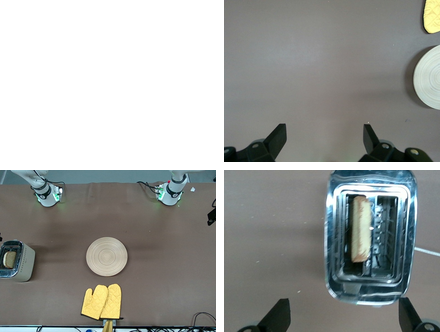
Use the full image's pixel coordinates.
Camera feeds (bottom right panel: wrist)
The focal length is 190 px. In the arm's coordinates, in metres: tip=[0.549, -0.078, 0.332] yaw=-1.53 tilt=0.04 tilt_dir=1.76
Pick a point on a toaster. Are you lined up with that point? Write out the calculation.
Toaster: pixel (370, 242)
Where the gripper would land: (352, 260)
Error right in the image ≈ 0.028 m
Error up in the image ≈ 0.028 m
Image right, in the arm's axes = (cos(yaw), sin(yaw)) = (cos(-1.53), sin(-1.53)) = (0.041, -0.999)
Image up, in the arm's axes = (-sin(yaw), cos(yaw)) = (0.999, 0.041)
Move = error right * image right + error up * image up = 0.028 * (0.041, -0.999) + 0.028 * (0.999, 0.041) = (0.029, -0.027) m
Goal = tip + move = (0.549, -0.078) + (0.029, -0.027) = (0.578, -0.105) m
Length of the move = sqrt(0.029^2 + (-0.027)^2) = 0.040 m
Lined up (within 0.02 m)? 0.040 >= 0.02, so no
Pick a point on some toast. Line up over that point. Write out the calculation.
Toast: pixel (360, 229)
Where the gripper would land: (352, 260)
Error right in the image ≈ 0.013 m
Error up in the image ≈ 0.051 m
Image right, in the arm's axes = (cos(yaw), sin(yaw)) = (cos(-1.53), sin(-1.53)) = (0.041, -0.999)
Image up, in the arm's axes = (-sin(yaw), cos(yaw)) = (0.999, 0.041)
Move = error right * image right + error up * image up = 0.013 * (0.041, -0.999) + 0.051 * (0.999, 0.041) = (0.051, -0.011) m
Goal = tip + move = (0.549, -0.078) + (0.051, -0.011) = (0.600, -0.089) m
Length of the move = sqrt(0.051^2 + (-0.011)^2) = 0.052 m
Lined up to begin with (within 0.02 m)? 0.052 >= 0.02, so no
